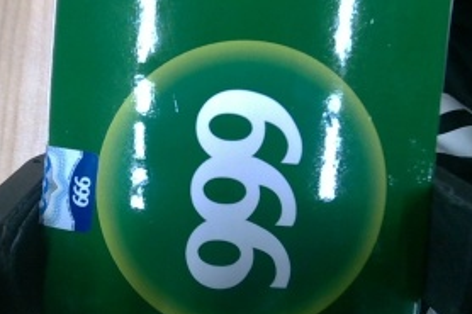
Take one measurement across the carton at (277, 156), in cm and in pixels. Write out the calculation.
True span ~ 7.6 cm
Edges: (49, 145), (432, 164)
Apparent span = sqrt((432 - 49)**2 + (164 - 145)**2) = 383 px
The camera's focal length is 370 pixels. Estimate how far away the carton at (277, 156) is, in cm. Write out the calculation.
Depth = focal length * true span / apparent span = 370 * 7.6 / 383 = 7.3 cm
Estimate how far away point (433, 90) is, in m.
0.072
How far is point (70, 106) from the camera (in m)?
0.072
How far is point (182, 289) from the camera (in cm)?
7.3
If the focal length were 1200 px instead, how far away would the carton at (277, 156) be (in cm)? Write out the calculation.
Depth = focal length * true span / apparent span = 1200 * 7.6 / 383 = 23.8 cm
